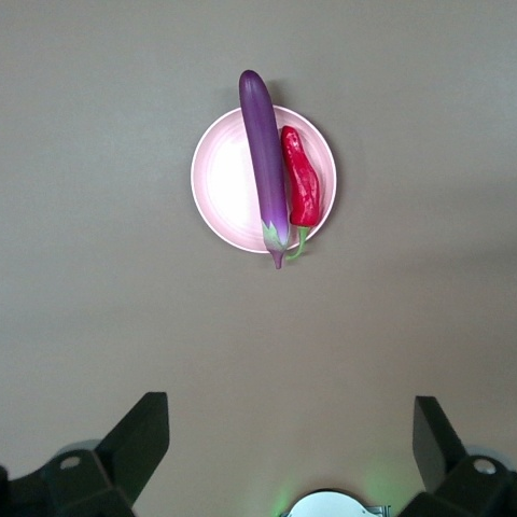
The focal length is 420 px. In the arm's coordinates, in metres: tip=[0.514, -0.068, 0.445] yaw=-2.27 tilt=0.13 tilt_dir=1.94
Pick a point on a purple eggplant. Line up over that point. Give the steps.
Purple eggplant: at (255, 101)
Where the gripper would land: (330, 243)
Error right in the picture ~ -0.085 m
Error up in the picture ~ 0.186 m
Picture right, in the arm's axes = (cos(yaw), sin(yaw)) = (cos(-2.27), sin(-2.27)) = (-0.644, -0.765)
Picture up, in the arm's axes = (-sin(yaw), cos(yaw)) = (0.765, -0.644)
Move = error right * picture right + error up * picture up = -0.085 * (-0.644, -0.765) + 0.186 * (0.765, -0.644) = (0.197, -0.055) m
Goal = tip + move = (0.514, -0.068) + (0.197, -0.055) = (0.711, -0.123) m
Length of the move = sqrt(0.197**2 + (-0.055)**2) = 0.205 m
Lined up to begin with (within 0.02 m)? 0.205 >= 0.02, so no
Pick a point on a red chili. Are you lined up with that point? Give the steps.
Red chili: at (301, 171)
Where the gripper would land: (330, 243)
Error right in the picture ~ -0.035 m
Error up in the picture ~ 0.101 m
Picture right, in the arm's axes = (cos(yaw), sin(yaw)) = (cos(-2.27), sin(-2.27)) = (-0.644, -0.765)
Picture up, in the arm's axes = (-sin(yaw), cos(yaw)) = (0.765, -0.644)
Move = error right * picture right + error up * picture up = -0.035 * (-0.644, -0.765) + 0.101 * (0.765, -0.644) = (0.100, -0.038) m
Goal = tip + move = (0.514, -0.068) + (0.100, -0.038) = (0.614, -0.106) m
Length of the move = sqrt(0.100**2 + (-0.038)**2) = 0.107 m
Lined up (within 0.02 m)? 0.107 >= 0.02, so no
